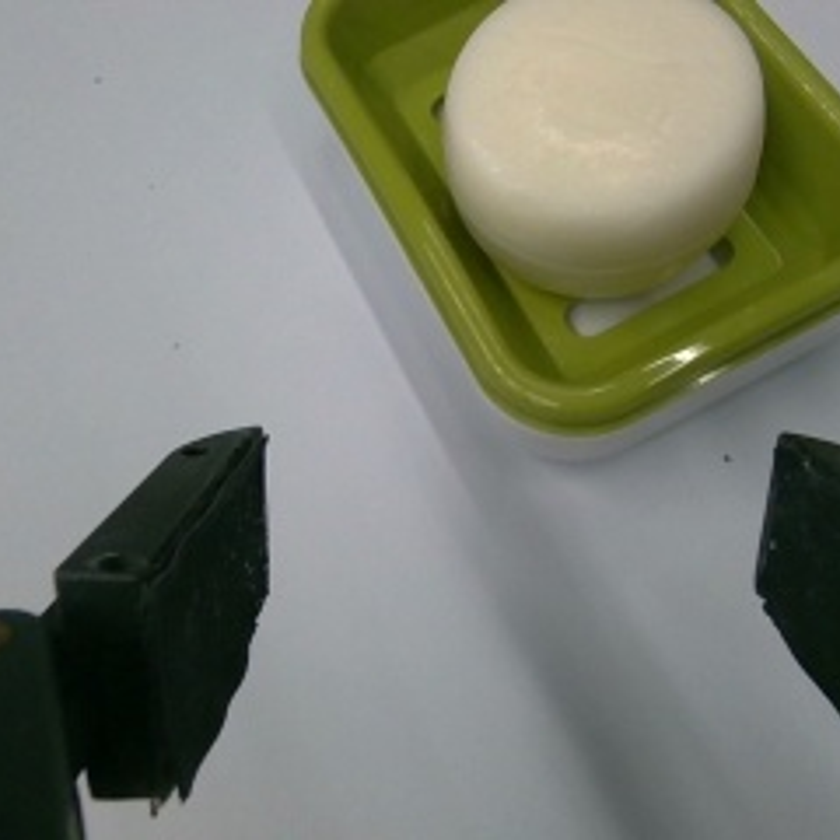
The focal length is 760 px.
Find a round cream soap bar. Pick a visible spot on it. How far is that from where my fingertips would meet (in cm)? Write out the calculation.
Where the fingertips would meet: at (499, 463), depth ≈ 11.2 cm
Round cream soap bar: at (603, 134), depth ≈ 14.4 cm
Ahead = object depth − fingertip depth = 14.4 − 11.2 = 3.2 cm
Right of the fingertips ≈ 2.2 cm
Down from the fingertips ≈ -6.1 cm
Distance = √(ahead² + right² + down²) = √(3.2² + 2.2² + (-6.1)²) = 7.2 cm
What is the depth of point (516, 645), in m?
0.162
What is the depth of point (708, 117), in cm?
14.4
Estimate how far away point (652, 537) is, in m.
0.165
